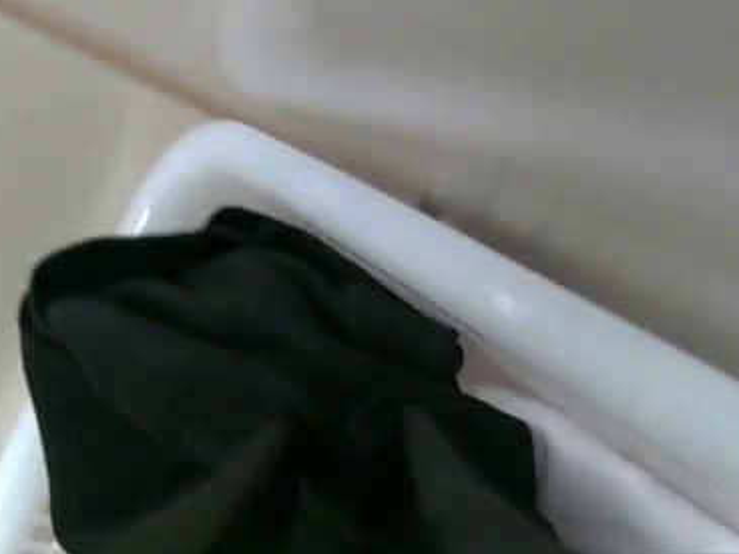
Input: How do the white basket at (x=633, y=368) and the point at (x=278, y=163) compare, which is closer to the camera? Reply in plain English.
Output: Comparing the white basket at (x=633, y=368) with the point at (x=278, y=163), the nearer to the camera is the white basket at (x=633, y=368).
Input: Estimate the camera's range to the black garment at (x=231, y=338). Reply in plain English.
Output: Measured from the camera, the black garment at (x=231, y=338) is 180mm away.
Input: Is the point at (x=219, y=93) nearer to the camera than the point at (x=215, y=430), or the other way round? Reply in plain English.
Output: Of the point at (x=219, y=93) and the point at (x=215, y=430), the one nearer the lens is the point at (x=215, y=430).
